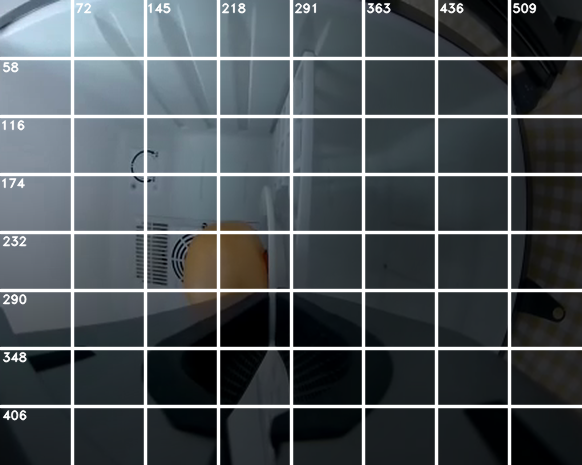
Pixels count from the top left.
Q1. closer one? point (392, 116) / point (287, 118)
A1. Point (287, 118).

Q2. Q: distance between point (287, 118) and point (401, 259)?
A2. 23.2 cm.

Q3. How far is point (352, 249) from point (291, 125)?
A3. 21.9 cm.

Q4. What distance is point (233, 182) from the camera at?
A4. 25.6 cm.

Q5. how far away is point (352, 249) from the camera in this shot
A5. 30.3 cm.

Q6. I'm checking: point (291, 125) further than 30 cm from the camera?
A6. No.

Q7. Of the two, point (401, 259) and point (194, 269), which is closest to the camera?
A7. Point (194, 269).

